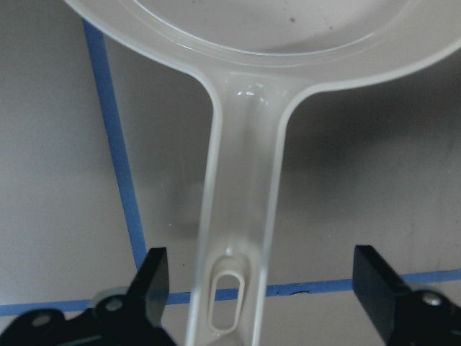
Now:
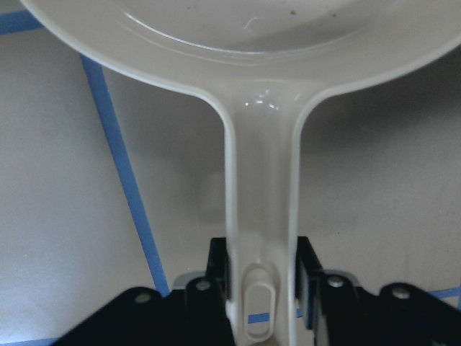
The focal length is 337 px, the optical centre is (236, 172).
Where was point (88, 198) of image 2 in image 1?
[74, 132]
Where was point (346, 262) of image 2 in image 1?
[353, 229]
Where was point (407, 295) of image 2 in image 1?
on the gripper
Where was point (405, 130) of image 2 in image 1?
[421, 75]
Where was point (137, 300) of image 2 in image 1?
on the gripper
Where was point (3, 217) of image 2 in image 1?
out of view
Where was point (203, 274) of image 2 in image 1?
on the gripper
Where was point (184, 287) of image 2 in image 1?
on the gripper
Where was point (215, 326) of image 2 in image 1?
on the gripper
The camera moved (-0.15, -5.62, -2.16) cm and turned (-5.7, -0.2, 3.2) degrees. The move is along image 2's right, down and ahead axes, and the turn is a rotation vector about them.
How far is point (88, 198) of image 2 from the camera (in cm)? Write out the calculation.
Same point in image 1: (74, 132)
Lens distortion: small
Without the rotation = (74, 132) rotated by (5.7, 0.2, -3.2) degrees = (70, 107)
Disparity in y = 107 - 198 = -91 px
Pixels from centre = 107 - 172 = -65 px
Depth = (focal length · move down - pixels from centre · move ahead) / disparity = (337 · (-5.62) - (-65) · (-2.16)) / (-91) = (-1893.94 - 140.4) / (-91) = -2034.34 / (-91) = 22.4 cm
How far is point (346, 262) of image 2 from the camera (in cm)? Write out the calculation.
Same point in image 1: (353, 229)
Lens distortion: small
Without the rotation = (353, 229) rotated by (5.7, 0.2, -3.2) degrees = (355, 188)
Disparity in y = 188 - 262 = -74 px
Pixels from centre = 188 - 172 = 16 px
Depth = (focal length · move down - pixels from centre · move ahead) / disparity = (337 · (-5.62) - 16 · (-2.16)) / (-74) = (-1893.94 - (-34.56)) / (-74) = -1859.38 / (-74) = 25.1 cm
